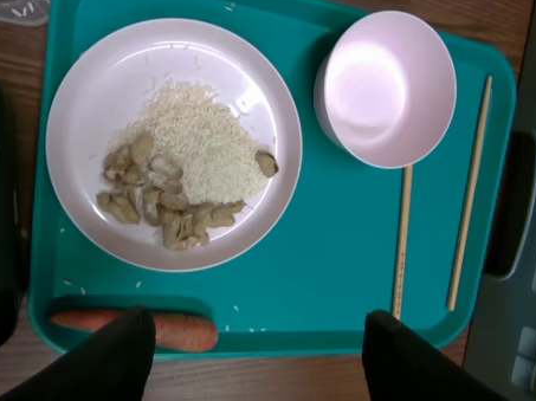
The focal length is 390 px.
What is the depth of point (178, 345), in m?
0.302
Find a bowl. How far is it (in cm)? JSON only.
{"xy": [386, 76], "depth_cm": 33.9}
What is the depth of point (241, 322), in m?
0.339
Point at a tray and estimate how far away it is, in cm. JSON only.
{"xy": [291, 295], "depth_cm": 34.9}
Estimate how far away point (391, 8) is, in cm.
33.9
